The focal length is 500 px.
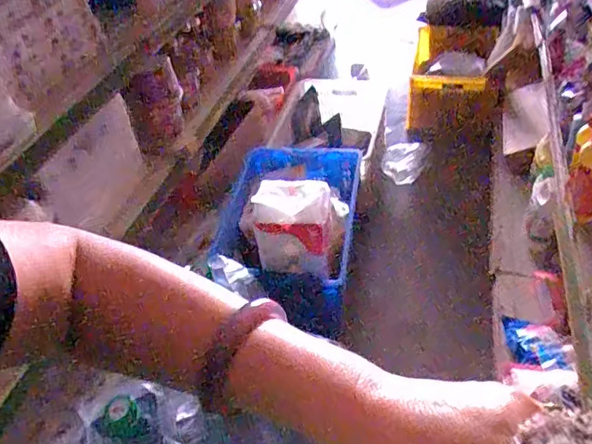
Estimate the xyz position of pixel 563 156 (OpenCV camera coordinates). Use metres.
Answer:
(0.717, -0.177, 1.346)

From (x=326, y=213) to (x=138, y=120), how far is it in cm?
53.2

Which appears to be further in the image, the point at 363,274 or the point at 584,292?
the point at 363,274

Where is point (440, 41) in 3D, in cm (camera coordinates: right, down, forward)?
(75.2, -94.0, 261.3)

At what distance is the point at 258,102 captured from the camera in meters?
2.13

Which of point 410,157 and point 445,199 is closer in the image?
point 445,199

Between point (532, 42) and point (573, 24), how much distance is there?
1.202ft

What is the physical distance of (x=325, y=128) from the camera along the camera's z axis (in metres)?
2.40

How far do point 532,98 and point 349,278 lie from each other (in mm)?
983

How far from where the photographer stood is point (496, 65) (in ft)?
7.09

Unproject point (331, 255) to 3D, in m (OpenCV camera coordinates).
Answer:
(0.101, 0.093, 1.411)

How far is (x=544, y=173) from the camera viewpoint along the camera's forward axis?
1535 mm

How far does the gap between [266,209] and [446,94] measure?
136.6 cm

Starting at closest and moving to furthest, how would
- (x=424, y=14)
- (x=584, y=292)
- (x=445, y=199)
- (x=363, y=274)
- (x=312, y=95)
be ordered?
(x=584, y=292) → (x=363, y=274) → (x=445, y=199) → (x=312, y=95) → (x=424, y=14)

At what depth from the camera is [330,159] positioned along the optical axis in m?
1.83

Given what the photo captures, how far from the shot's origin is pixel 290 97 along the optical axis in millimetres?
2438

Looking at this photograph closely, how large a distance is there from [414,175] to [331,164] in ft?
1.74

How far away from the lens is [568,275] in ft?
3.80

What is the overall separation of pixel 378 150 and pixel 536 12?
85.2cm

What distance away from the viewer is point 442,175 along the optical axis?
2.09 meters

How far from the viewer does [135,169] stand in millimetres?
1452

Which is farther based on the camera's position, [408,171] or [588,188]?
[408,171]

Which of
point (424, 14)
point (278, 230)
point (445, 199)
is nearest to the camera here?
point (278, 230)
